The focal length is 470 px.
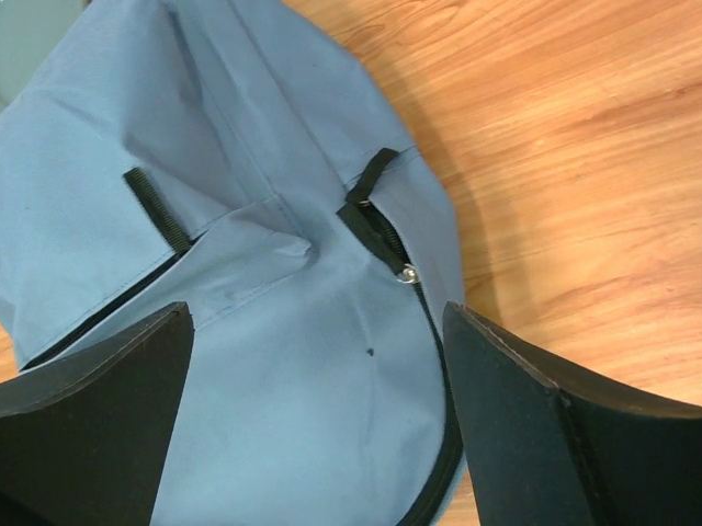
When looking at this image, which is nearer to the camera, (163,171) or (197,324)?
(163,171)

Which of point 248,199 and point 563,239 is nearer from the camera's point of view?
point 248,199

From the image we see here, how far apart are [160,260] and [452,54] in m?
0.227

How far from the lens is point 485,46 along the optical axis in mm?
303

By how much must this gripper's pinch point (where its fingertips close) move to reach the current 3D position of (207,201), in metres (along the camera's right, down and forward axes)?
(-0.055, -0.048, 0.082)

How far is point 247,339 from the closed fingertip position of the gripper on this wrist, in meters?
0.141

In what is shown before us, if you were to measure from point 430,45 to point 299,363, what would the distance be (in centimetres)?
22.6

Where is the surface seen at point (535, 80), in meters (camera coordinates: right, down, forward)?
(0.111, -0.111, 0.291)

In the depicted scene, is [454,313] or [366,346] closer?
[454,313]

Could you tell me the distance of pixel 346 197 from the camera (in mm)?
258

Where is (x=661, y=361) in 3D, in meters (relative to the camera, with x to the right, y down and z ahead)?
(0.165, 0.052, 0.261)

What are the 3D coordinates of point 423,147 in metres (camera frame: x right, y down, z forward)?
(0.048, -0.077, 0.318)

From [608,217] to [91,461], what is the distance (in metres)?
0.277

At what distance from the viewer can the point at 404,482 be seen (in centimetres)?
26.2

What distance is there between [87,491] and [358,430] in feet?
0.716

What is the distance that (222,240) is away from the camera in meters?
0.228

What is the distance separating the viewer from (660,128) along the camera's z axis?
0.868 ft

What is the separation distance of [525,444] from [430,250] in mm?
171

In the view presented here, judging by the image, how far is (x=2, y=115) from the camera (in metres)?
0.267

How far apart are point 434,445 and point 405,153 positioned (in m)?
0.165

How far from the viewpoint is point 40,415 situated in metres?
0.067

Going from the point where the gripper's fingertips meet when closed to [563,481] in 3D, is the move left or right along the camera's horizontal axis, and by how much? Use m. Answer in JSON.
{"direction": "right", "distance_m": 0.051}

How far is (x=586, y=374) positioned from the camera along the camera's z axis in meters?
0.093

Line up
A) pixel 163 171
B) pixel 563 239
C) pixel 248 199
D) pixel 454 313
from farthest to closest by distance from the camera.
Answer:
pixel 563 239
pixel 248 199
pixel 163 171
pixel 454 313

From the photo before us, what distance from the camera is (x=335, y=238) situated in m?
0.259

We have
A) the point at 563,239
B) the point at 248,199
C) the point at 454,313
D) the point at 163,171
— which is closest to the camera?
the point at 454,313

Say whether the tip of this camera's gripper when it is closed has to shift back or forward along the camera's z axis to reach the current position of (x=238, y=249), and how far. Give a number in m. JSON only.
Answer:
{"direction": "forward", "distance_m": 0.086}
